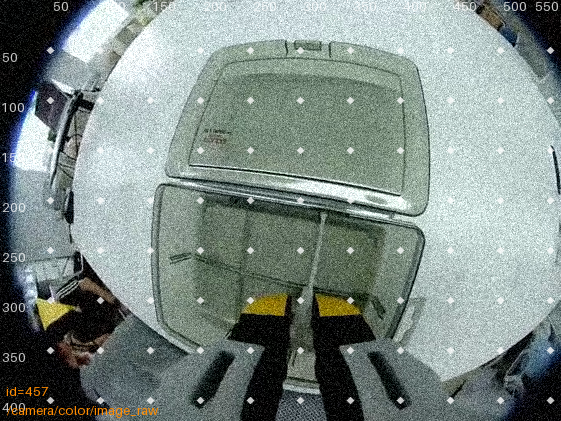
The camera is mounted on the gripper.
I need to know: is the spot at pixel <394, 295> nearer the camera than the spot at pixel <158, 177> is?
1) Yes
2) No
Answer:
1
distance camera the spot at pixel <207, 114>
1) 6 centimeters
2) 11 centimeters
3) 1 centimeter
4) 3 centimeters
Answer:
2
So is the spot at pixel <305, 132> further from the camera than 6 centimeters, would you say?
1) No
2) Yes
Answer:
2
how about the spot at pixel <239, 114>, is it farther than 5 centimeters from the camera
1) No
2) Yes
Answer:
2
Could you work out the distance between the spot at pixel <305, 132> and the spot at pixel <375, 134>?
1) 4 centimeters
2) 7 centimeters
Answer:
1
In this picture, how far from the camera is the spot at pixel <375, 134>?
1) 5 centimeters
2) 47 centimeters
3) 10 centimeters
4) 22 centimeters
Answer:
3
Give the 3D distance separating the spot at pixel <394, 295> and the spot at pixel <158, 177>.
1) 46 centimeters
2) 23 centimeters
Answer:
2
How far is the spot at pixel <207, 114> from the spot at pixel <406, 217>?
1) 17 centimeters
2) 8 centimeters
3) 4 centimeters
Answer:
1
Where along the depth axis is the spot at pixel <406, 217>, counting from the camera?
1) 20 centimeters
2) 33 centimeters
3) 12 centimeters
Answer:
3
